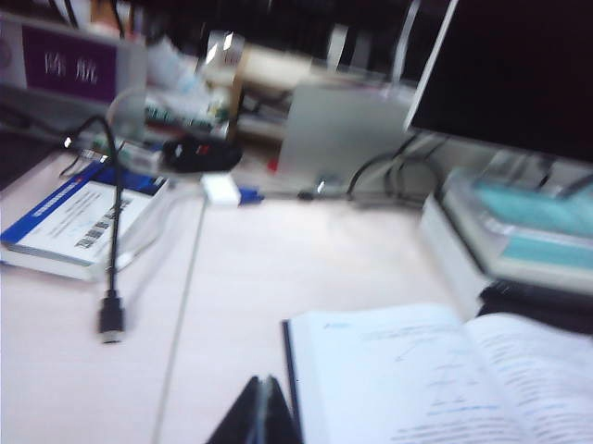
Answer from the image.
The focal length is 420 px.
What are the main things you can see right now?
An open book, cables, a dark screen, a name sign, stacked items and a blue-and-white book or box.
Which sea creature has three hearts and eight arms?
An octopus.
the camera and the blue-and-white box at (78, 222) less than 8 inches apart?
No
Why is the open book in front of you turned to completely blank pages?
They aren't blank; there is writing or print on them.
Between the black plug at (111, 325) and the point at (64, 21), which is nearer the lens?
The black plug at (111, 325)
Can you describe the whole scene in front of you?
I'm looking at a cluttered, pale desk, and the picture is rather blurry. An open book lies in front, with a large dark screen and a stack of things on the right. Cables, a blue-and-white item and a purple sign are on the left, with more clutter along the back.
